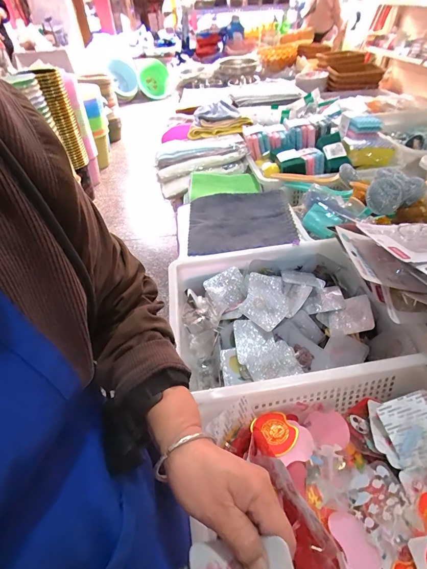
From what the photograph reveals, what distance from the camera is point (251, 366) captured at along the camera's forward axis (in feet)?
1.765

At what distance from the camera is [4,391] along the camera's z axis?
0.160m

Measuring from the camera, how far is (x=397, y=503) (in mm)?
379

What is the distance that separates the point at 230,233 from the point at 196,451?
1.872ft

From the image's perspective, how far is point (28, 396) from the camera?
0.170 metres

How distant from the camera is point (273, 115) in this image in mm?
1358

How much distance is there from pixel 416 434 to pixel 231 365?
280mm

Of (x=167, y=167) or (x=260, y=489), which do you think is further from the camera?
(x=167, y=167)

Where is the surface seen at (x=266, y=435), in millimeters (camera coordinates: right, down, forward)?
(74, 212, 426)

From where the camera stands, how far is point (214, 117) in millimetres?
1200

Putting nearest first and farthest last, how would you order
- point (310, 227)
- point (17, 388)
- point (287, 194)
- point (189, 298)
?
point (17, 388), point (189, 298), point (310, 227), point (287, 194)

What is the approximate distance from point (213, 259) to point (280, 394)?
12.73 inches

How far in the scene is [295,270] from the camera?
2.248 feet

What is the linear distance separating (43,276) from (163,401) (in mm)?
160

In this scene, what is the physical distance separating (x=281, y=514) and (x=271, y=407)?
23.7 cm

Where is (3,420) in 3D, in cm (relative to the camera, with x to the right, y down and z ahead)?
(-11.0, 7.1, 16.0)

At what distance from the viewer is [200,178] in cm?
101.9

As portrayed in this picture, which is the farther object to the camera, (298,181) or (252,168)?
(252,168)

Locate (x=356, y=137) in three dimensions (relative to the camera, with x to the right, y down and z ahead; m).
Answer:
(0.470, -0.484, 1.001)

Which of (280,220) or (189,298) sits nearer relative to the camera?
(189,298)

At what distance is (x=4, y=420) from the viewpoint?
16.0cm

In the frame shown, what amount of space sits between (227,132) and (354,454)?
107.4 centimetres

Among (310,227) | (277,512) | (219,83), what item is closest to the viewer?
(277,512)
